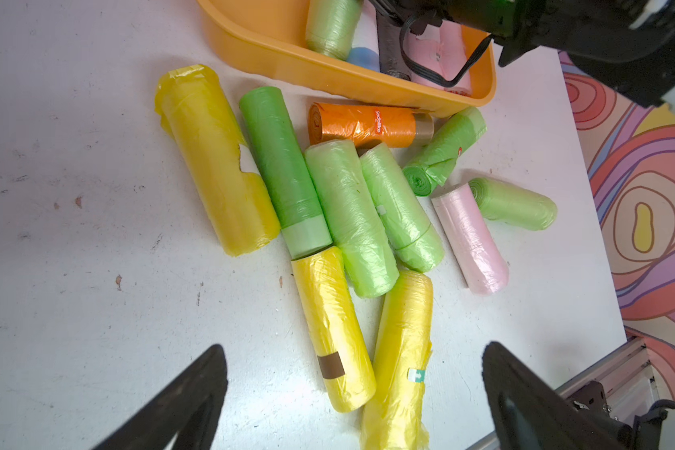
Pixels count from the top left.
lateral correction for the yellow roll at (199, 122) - Left
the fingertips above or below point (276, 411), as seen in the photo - Above
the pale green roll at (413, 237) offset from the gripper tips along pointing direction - 17.6cm
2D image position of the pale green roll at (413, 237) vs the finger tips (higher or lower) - Higher
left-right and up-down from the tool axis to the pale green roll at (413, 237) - Right by 6.4cm, down by 6.5cm
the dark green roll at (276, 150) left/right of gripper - Left
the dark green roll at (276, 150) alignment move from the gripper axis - Left by 6.7cm, up by 2.3cm
